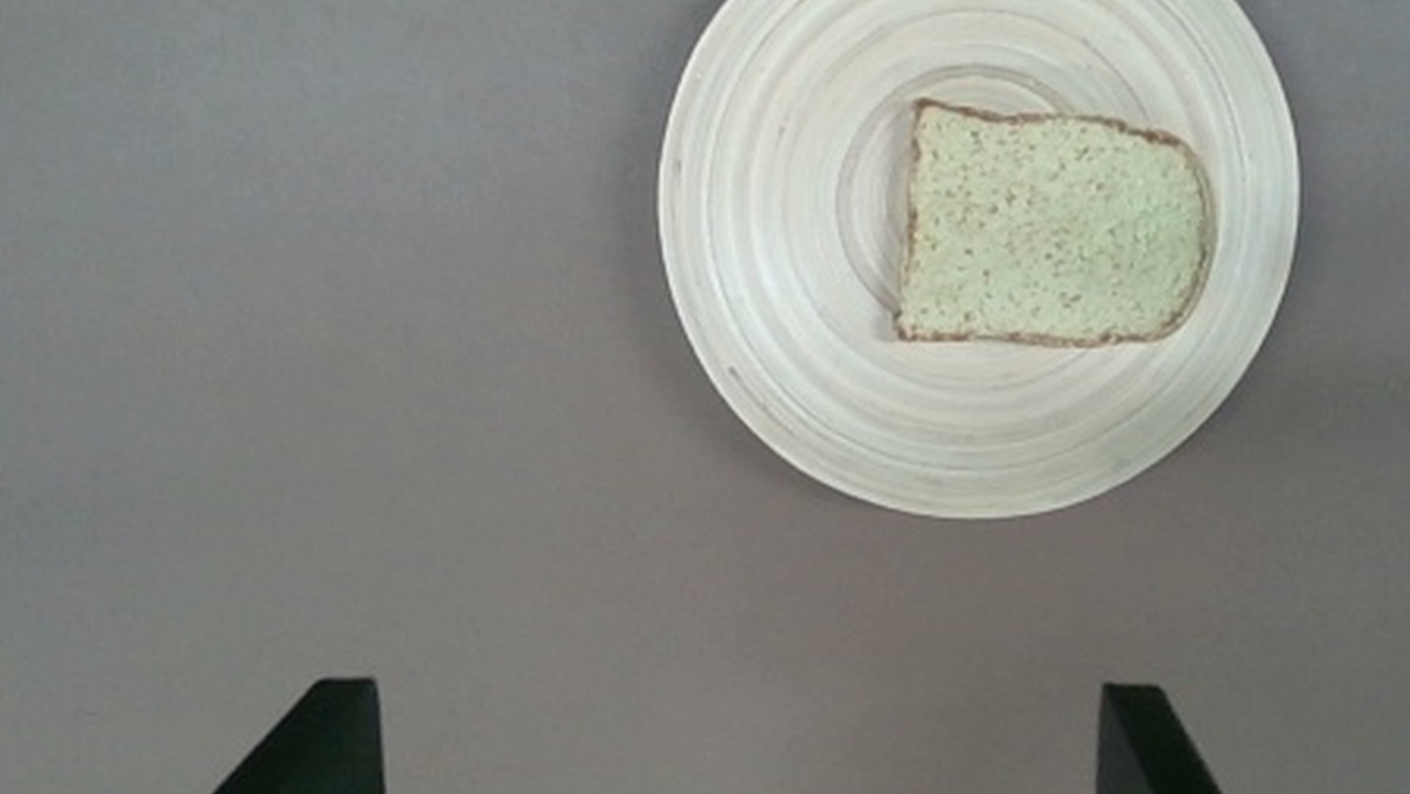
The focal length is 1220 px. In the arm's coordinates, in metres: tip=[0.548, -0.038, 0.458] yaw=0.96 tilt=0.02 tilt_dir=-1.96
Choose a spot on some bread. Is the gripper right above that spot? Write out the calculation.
Bread: at (1062, 227)
Where the gripper would land: (818, 339)
Gap right in the image ≈ 0.117 m
Gap up in the image ≈ 0.053 m
Image right, in the arm's axes = (cos(yaw), sin(yaw)) = (cos(0.96), sin(0.96)) = (0.574, 0.819)
Image up, in the arm's axes = (-sin(yaw), cos(yaw)) = (-0.819, 0.574)
Move = gap right * image right + gap up * image up = 0.117 * (0.574, 0.819) + 0.053 * (-0.819, 0.574) = (0.024, 0.126) m
Target = tip + move = (0.548, -0.038) + (0.024, 0.126) = (0.572, 0.088) m
Distance to move = sqrt(0.024^2 + 0.126^2) = 0.128 m
Lined up (within 0.02 m)? 0.128 >= 0.02, so no
